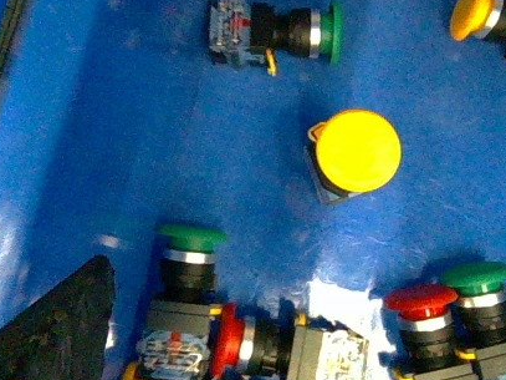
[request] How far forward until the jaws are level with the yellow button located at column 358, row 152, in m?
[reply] About 0.106 metres
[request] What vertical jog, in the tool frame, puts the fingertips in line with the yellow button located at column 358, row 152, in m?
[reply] Down 0.032 metres
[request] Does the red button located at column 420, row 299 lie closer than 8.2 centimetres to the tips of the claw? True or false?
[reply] False
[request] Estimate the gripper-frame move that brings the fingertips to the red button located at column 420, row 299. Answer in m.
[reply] Right 0.067 metres / down 0.107 metres / forward 0.095 metres
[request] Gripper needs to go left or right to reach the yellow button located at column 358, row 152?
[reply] Right
